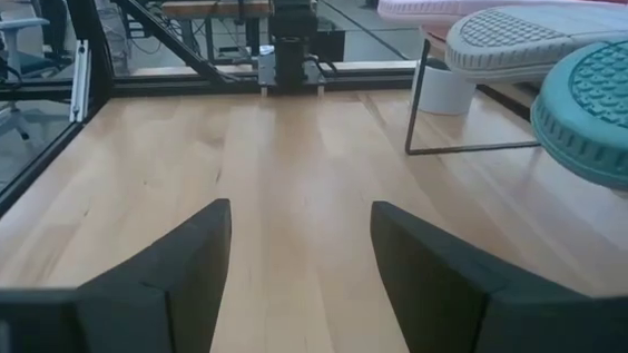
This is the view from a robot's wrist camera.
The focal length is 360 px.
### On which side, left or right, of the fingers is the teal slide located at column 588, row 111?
Right for the teal slide located at column 588, row 111.

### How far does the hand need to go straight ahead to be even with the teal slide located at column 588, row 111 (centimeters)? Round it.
3 cm ahead.

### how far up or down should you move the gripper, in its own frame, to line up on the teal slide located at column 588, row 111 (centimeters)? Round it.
Go 3 cm up.

